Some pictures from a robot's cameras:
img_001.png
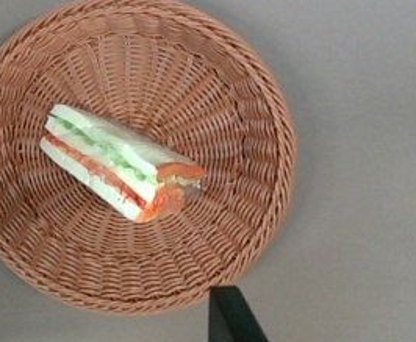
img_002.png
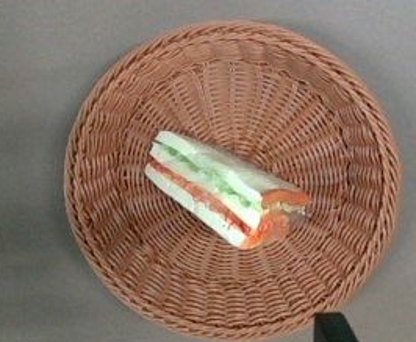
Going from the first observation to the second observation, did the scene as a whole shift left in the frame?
No
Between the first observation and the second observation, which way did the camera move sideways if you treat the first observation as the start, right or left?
Left
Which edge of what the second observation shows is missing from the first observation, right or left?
Left
